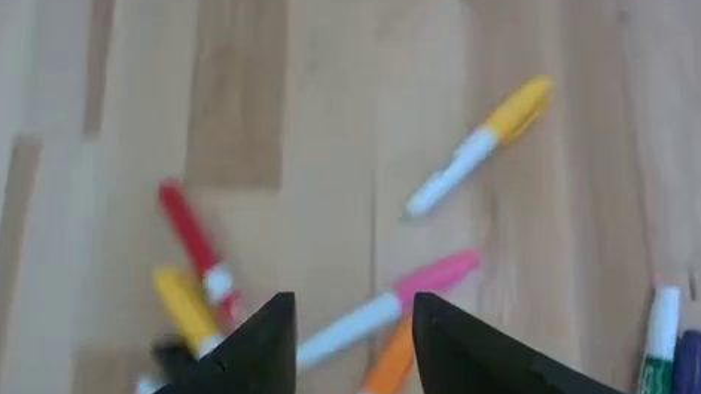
Give the depth of the yellow-capped marker near (485, 140) relative to the camera.
=> ~22.3 cm
Where along the depth axis is the spot at pixel (252, 0), counting from the camera?
=> ~24.9 cm
Compare the depth of the spot at pixel (9, 329) and the spot at pixel (438, 376); which is closer to the camera?
=> The spot at pixel (438, 376)
Depth reading at the spot at pixel (427, 191)?
=> ~21.9 cm
What distance separates the spot at pixel (695, 207) from the camera?
=> ~23.0 cm
